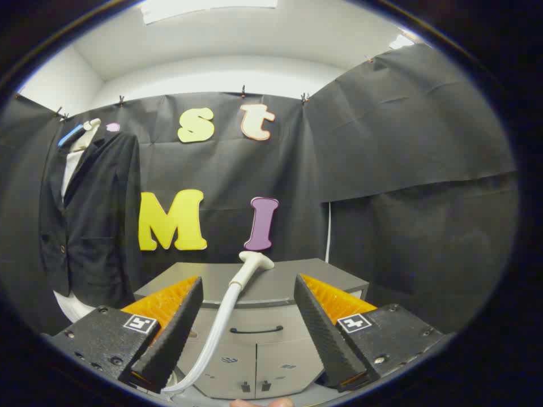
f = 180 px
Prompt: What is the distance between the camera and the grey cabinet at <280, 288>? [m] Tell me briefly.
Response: Close to 0.381 m.

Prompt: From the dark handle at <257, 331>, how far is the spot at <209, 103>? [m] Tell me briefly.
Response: Looks like 1.165 m.

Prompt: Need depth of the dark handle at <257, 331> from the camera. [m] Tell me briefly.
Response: I'd estimate 0.302 m.

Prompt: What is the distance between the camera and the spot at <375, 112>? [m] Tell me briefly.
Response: Roughly 0.560 m from the viewpoint.

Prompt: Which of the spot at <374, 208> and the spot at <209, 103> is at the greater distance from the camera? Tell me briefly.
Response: The spot at <209, 103> is more distant.

